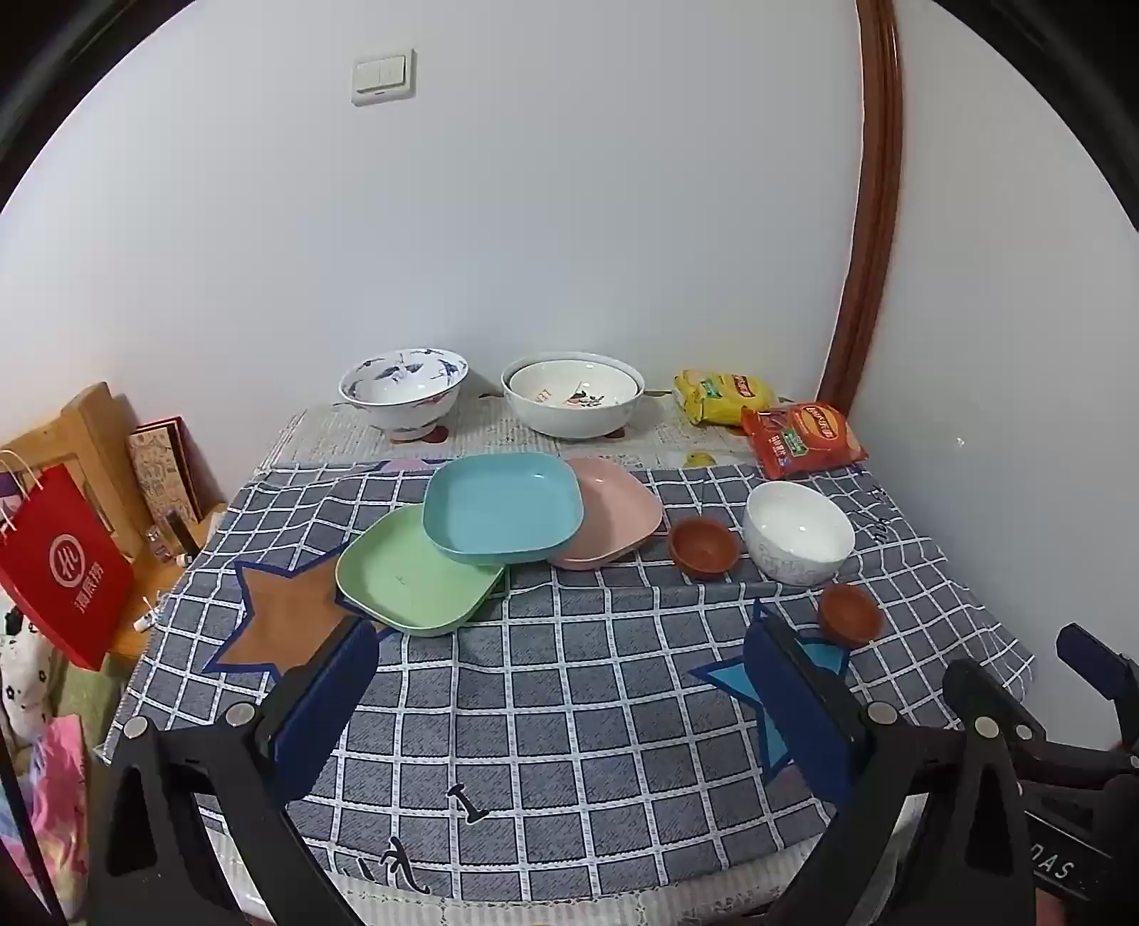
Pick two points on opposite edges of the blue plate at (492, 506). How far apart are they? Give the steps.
Physical size ≈ 14.6 cm
Edge pixels: (423, 512), (582, 504)
Size in pixels = √((582 − 423)² + (512 − 504)²) = 159 px
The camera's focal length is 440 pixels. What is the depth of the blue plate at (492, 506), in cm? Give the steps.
Depth = focal length × physical size / size in pixels = 440 × 14.6 / 159 = 40.4 cm
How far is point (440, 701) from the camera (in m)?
0.291
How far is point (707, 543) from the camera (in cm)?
41.9
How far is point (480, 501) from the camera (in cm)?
43.0
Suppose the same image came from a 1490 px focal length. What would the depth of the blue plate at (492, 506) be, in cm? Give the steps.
Depth = focal length × physical size / size in pixels = 1490 × 14.6 / 159 = 136.8 cm
